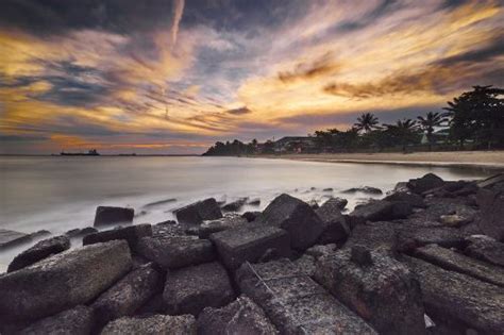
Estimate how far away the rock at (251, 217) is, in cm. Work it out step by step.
Edges: (241, 216), (260, 215)
Real size ≈ 35.3 cm
Size in the image = √((260 - 241)² + (216 - 215)²) = 19 px
Focal length ≈ 280 px
Distance from the camera = focal length · real size / size in the image = 280 · 35.3 / 19 = 520.2 cm
